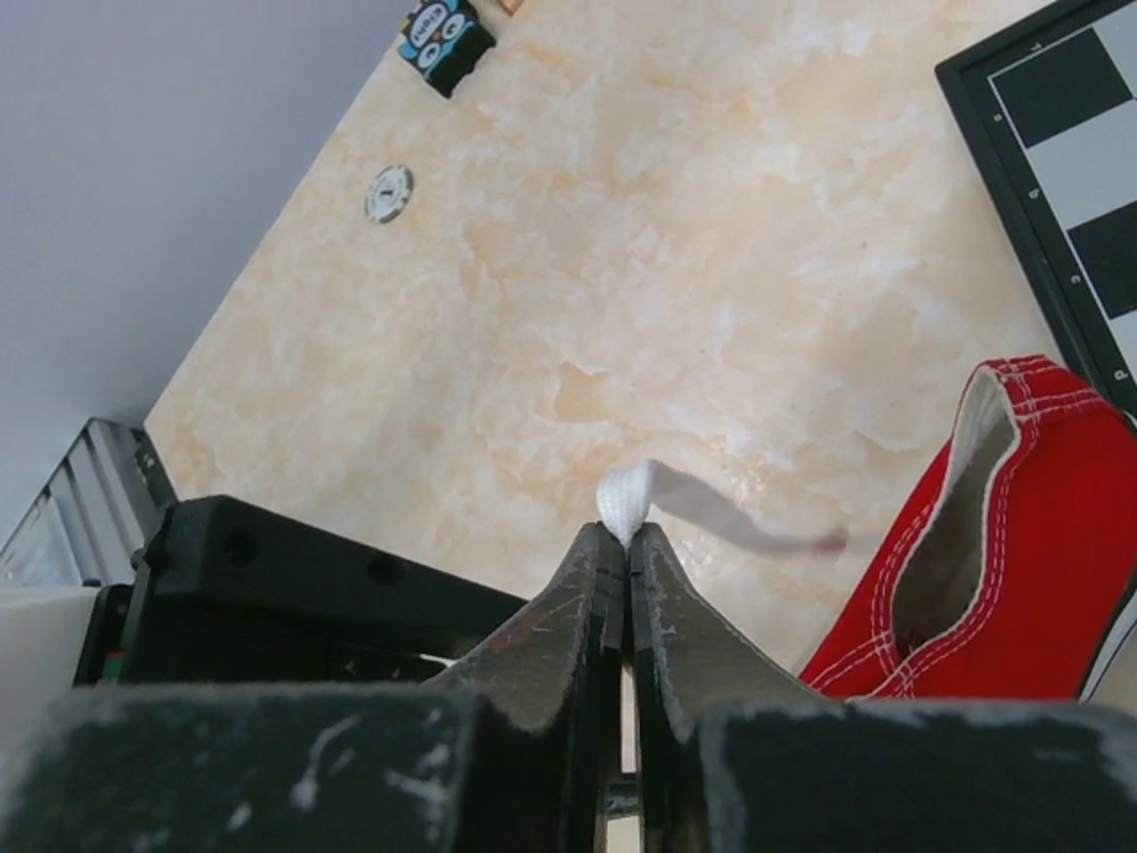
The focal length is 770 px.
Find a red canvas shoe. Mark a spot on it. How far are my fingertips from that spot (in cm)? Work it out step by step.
Where the fingertips would meet: pixel (626, 538), depth ≈ 14.9 cm
Red canvas shoe: pixel (1009, 585), depth ≈ 19.0 cm
Forward = object depth − fingertip depth = 19.0 − 14.9 = 4.1 cm
Right of the fingertips ≈ 9.4 cm
Down from the fingertips ≈ 1.8 cm
Distance = √(forward² + right² + down²) = √(4.1² + 9.4² + 1.8²) = 10.4 cm
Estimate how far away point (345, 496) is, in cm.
43.6
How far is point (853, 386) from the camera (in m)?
0.301
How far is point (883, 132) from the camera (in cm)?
32.2
